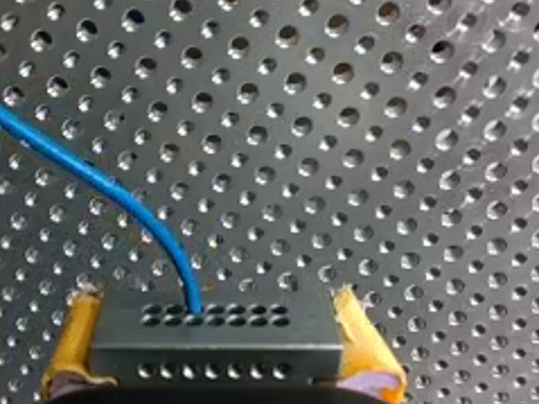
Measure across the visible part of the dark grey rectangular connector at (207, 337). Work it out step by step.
Physical size: about 4.0 cm
Edges: (95, 337), (339, 337)
Size in the image = 339 - 95 = 244 px
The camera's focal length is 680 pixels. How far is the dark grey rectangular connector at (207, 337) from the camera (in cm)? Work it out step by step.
Depth = focal length * physical size / size in the image = 680 * 4.0 / 244 = 11.1 cm
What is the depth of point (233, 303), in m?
0.121
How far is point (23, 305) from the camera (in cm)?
35.6
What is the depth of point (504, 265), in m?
0.331
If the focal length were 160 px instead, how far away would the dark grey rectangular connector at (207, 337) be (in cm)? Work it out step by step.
Depth = focal length * physical size / size in the image = 160 * 4.0 / 244 = 2.6 cm
